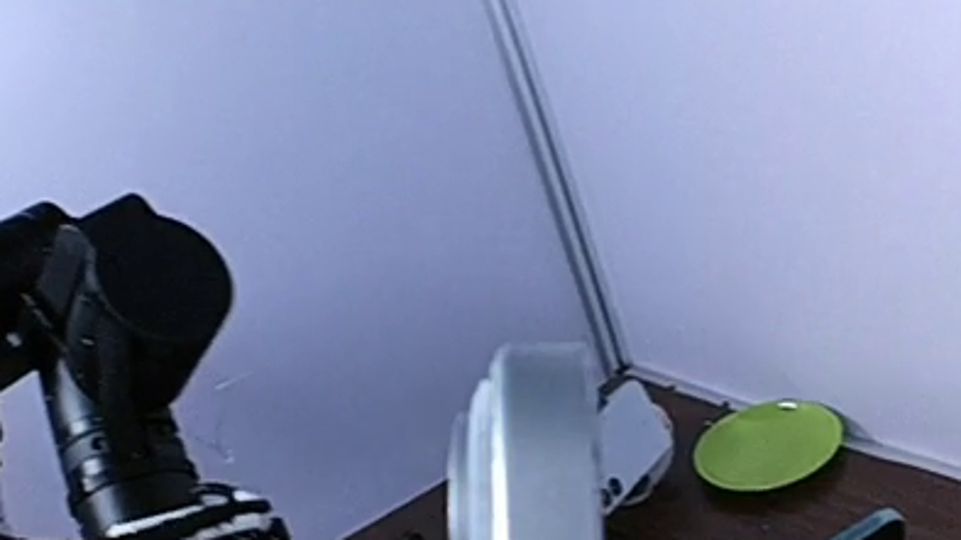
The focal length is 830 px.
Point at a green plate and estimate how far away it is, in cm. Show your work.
Position in the image: (769, 445)
Edges: (698, 469), (840, 422)
Span in pixels = sqrt((840 - 698)^2 + (469 - 422)^2) = 150 px
Physical span ≈ 15.0 cm
Depth = focal length * physical span / span in pixels = 830 * 15.0 / 150 = 83.0 cm
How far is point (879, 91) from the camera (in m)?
0.627
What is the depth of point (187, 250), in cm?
29.5
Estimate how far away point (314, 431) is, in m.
0.928
